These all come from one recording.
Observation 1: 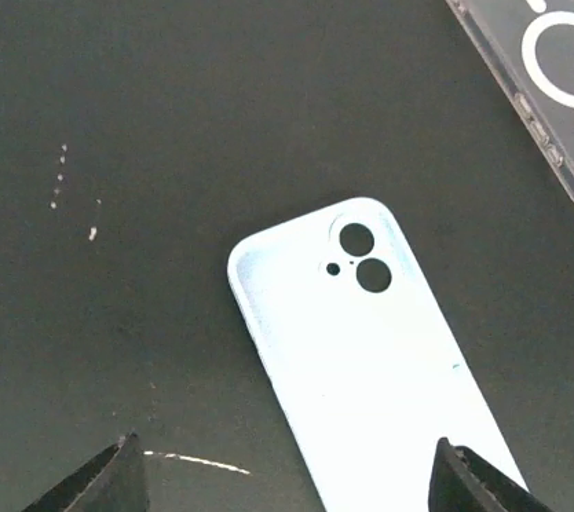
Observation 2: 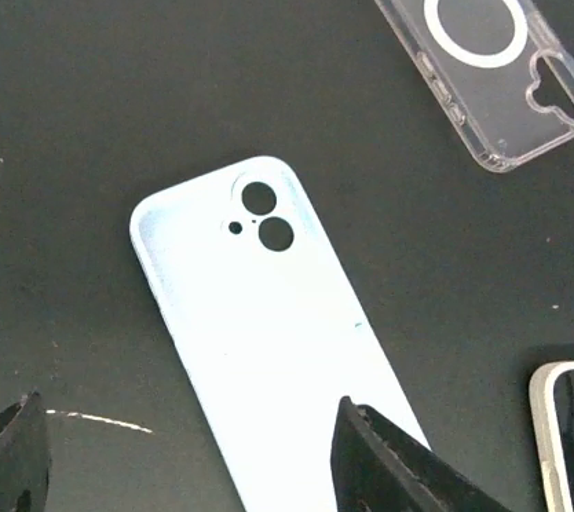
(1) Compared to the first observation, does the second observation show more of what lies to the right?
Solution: Yes.
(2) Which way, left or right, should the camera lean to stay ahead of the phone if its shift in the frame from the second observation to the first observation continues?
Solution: Right.
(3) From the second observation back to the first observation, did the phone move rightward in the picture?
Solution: Yes.
